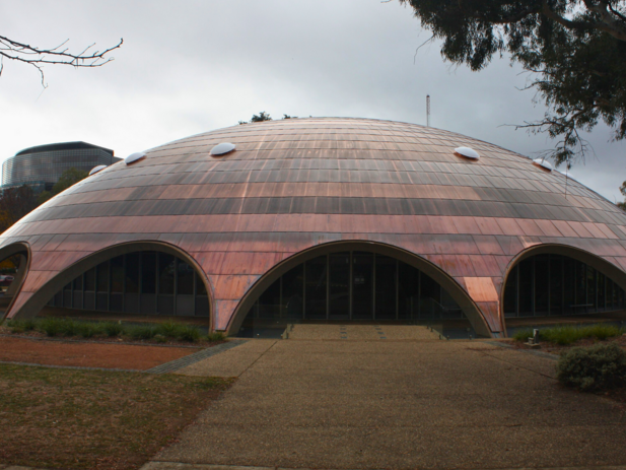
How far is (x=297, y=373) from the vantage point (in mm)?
10807

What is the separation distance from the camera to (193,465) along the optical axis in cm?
593

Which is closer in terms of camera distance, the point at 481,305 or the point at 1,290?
the point at 481,305

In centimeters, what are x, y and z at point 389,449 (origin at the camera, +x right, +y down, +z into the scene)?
(104, 292, 648)

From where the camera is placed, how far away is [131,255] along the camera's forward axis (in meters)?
21.8

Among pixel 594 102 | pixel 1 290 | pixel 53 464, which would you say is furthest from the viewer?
pixel 1 290

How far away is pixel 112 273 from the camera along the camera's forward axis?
2231 centimetres

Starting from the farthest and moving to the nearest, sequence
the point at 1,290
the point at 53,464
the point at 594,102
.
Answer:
the point at 1,290, the point at 594,102, the point at 53,464

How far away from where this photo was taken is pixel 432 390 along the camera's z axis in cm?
943

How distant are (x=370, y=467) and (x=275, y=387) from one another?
3.99 metres

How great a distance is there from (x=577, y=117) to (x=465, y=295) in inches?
291

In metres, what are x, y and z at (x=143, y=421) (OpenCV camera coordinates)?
(-2.59, 2.86, 7.37)

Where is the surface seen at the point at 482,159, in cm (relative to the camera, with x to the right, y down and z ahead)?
(929, -411, 2567)

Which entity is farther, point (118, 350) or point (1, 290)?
point (1, 290)

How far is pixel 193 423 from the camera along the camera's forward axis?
737 cm

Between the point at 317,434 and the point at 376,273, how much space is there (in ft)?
44.0

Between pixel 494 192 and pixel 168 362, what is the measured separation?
16646 millimetres

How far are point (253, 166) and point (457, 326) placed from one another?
11935mm

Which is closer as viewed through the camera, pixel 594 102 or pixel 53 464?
pixel 53 464

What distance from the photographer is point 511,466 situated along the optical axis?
595cm

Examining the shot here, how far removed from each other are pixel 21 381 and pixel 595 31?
1567cm

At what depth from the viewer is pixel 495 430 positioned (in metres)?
7.17

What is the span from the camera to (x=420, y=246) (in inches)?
716
